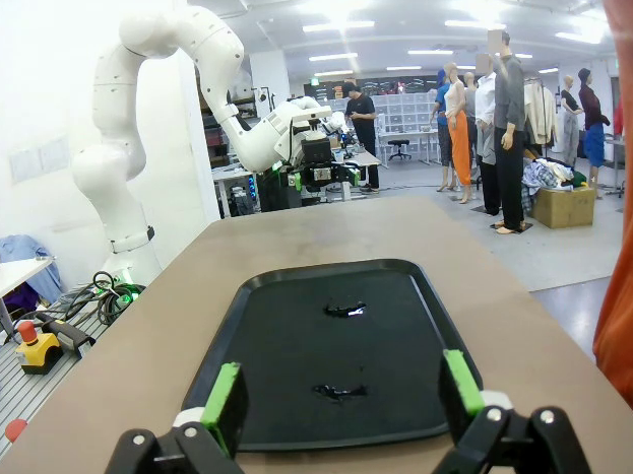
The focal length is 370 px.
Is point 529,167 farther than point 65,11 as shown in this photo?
Yes

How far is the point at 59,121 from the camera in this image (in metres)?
1.746

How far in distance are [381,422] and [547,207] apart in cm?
339.0

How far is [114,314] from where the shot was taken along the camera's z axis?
2.398ft

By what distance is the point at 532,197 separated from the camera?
319.9 cm

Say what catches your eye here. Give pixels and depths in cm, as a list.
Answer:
- tray [274,331]: 40.4 cm

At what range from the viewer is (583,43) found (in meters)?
3.816

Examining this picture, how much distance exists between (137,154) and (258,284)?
0.534 metres

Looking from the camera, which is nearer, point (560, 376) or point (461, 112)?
point (560, 376)

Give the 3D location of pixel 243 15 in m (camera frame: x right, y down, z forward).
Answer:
(-0.832, -2.591, 3.737)

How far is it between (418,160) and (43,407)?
575.9 cm

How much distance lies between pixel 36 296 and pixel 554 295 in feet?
10.428

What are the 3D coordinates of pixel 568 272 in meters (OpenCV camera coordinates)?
(1.727, 0.227, 2.121)

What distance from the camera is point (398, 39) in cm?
483.4

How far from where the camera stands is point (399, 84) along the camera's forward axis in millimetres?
5114

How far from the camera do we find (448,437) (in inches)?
8.84

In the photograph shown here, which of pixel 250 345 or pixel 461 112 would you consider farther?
pixel 461 112

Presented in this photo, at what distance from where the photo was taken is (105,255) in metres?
2.041
